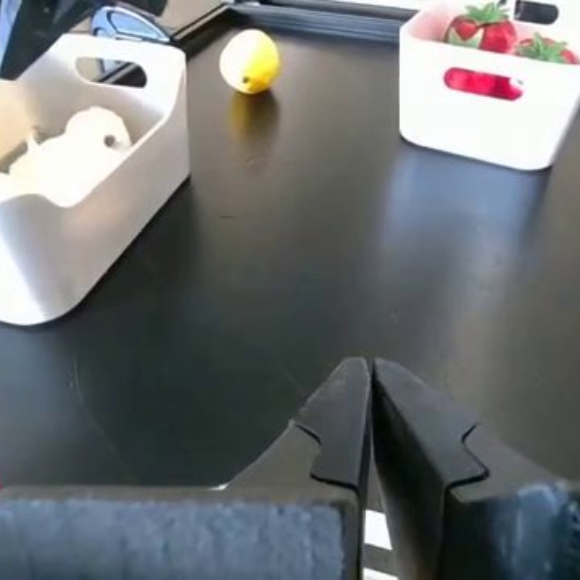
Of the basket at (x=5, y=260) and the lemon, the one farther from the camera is the lemon.
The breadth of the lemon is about 5 cm.
